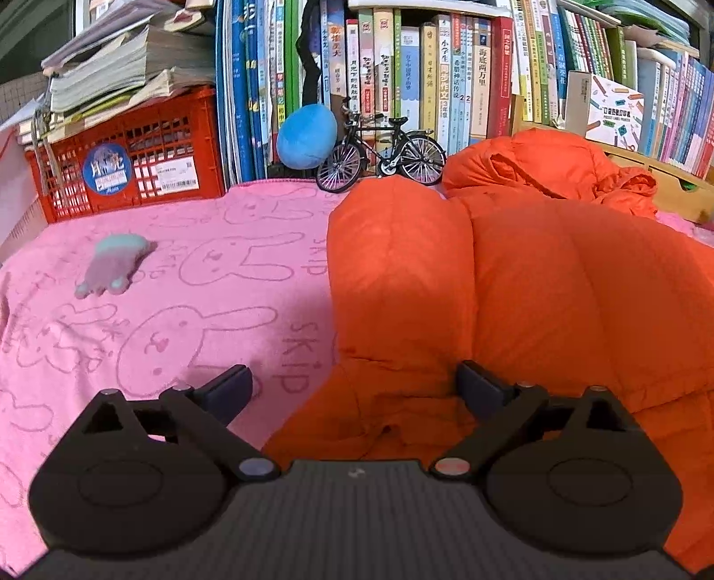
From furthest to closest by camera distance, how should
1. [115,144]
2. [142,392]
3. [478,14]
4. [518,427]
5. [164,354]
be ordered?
[115,144], [478,14], [164,354], [142,392], [518,427]

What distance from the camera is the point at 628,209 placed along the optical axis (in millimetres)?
232

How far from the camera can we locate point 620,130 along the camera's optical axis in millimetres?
312

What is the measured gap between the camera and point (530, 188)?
0.27 meters

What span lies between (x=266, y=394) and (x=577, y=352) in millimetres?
142

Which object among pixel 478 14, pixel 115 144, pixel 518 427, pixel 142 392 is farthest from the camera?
pixel 115 144

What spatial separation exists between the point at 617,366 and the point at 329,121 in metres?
0.34

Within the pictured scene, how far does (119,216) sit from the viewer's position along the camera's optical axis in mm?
352

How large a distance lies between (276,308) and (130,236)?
0.578 ft

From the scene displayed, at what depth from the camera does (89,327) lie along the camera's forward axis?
184 millimetres

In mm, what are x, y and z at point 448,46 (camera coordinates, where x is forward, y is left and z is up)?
(316, -113, 298)

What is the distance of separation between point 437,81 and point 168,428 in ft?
1.43

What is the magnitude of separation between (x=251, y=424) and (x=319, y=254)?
0.15m

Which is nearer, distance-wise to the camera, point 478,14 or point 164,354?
point 164,354

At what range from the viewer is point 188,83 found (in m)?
0.27

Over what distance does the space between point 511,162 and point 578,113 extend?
209 millimetres

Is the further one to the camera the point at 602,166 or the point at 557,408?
the point at 602,166

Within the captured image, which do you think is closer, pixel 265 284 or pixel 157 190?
pixel 265 284

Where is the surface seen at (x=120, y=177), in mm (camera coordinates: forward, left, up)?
(355, 323, 153)

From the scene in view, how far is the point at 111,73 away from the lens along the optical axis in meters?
0.23

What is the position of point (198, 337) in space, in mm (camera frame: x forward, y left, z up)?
(181, 93, -29)

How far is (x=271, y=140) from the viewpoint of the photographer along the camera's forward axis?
35.8 centimetres

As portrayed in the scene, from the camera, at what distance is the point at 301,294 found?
0.706 feet
